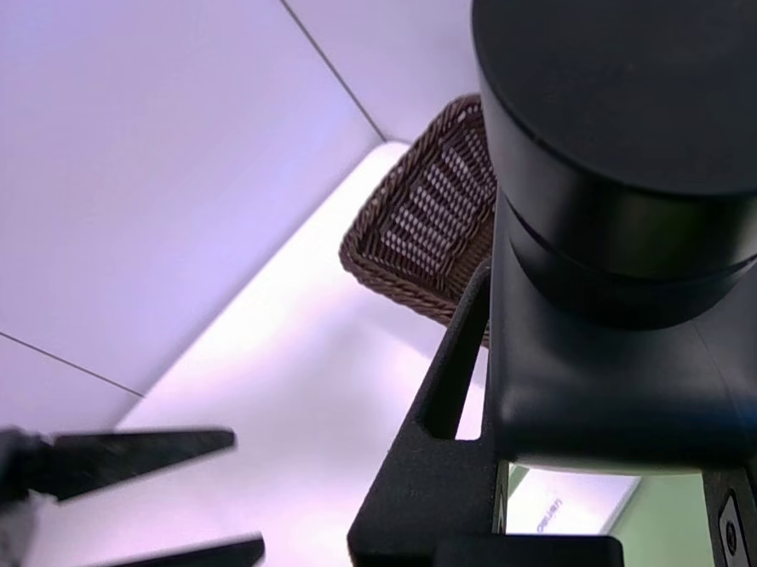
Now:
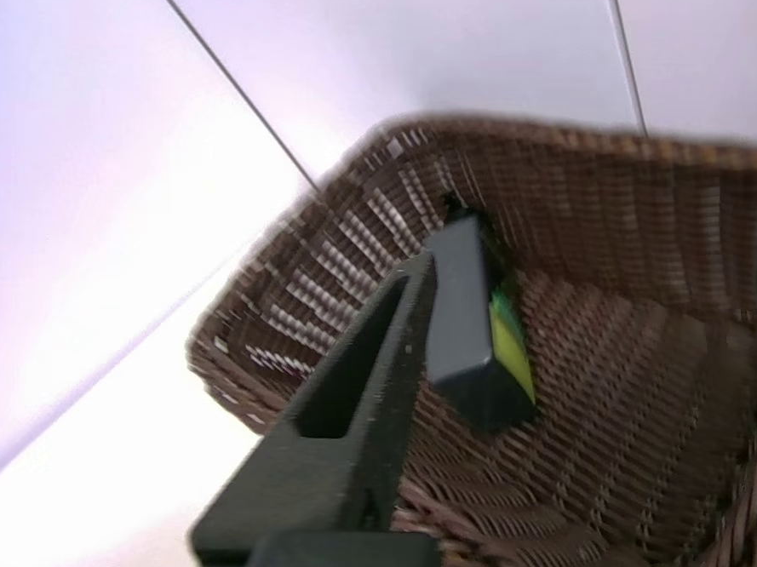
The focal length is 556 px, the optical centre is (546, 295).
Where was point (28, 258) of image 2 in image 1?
[179, 199]
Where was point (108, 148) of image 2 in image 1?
[226, 113]
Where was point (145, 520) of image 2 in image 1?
[285, 380]
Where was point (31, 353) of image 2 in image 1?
[184, 269]
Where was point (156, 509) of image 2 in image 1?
[291, 373]
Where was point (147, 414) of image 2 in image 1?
[268, 313]
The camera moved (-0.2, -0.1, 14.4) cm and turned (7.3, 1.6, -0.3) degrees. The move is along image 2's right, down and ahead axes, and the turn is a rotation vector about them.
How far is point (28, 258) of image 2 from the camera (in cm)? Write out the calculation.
In image 1: (179, 199)
Lens distortion: small
Corrected for the turn = (179, 199) rotated by (-7.3, -1.6, 0.3) degrees = (162, 268)
Disparity in x = 162 - 28 = 134 px
Pixels from centre = 162 - 546 = -384 px
Depth = (focal length · move right - pixels from centre · move ahead) / disparity = (556 · (-0.2) - (-384) · 14.4) / 134 = (-111.2 - (-5529.6)) / 134 = 5418.4 / 134 = 40.4 cm
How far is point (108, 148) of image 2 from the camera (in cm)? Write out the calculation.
In image 1: (226, 113)
Lens distortion: small
Corrected for the turn = (226, 113) rotated by (-7.3, -1.6, 0.3) degrees = (217, 185)
Disparity in x = 217 - 108 = 109 px
Pixels from centre = 217 - 546 = -329 px
Depth = (focal length · move right - pixels from centre · move ahead) / disparity = (556 · (-0.2) - (-329) · 14.4) / 109 = (-111.2 - (-4737.6)) / 109 = 4626.4 / 109 = 42.4 cm
